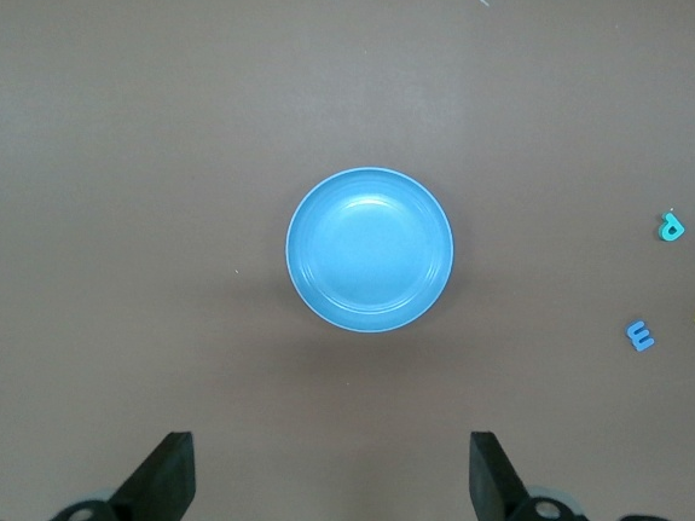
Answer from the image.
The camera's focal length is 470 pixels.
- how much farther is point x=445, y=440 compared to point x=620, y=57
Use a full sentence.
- Compared with point x=620, y=57, point x=445, y=440 is farther from the lens by 0.086 meters.
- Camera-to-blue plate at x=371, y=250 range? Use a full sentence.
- The camera sees the blue plate at x=371, y=250 at a depth of 0.569 meters.
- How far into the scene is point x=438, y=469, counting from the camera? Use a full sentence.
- From where the picture was taken, point x=438, y=469 is about 0.620 meters away.
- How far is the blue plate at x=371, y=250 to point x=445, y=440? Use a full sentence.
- A string stretched from the blue plate at x=371, y=250 to point x=445, y=440 would measure 0.273 meters.
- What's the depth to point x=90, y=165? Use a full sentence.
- The distance from the camera to point x=90, y=165 is 0.574 meters.
